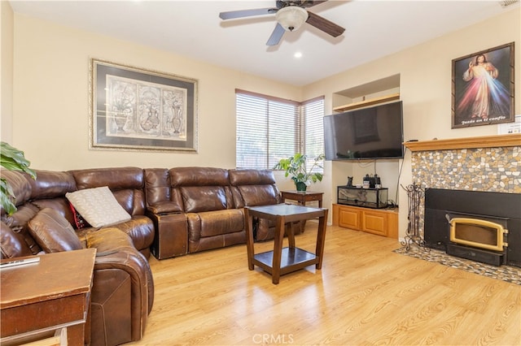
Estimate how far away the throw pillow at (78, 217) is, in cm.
272.3
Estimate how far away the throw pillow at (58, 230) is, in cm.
143.9
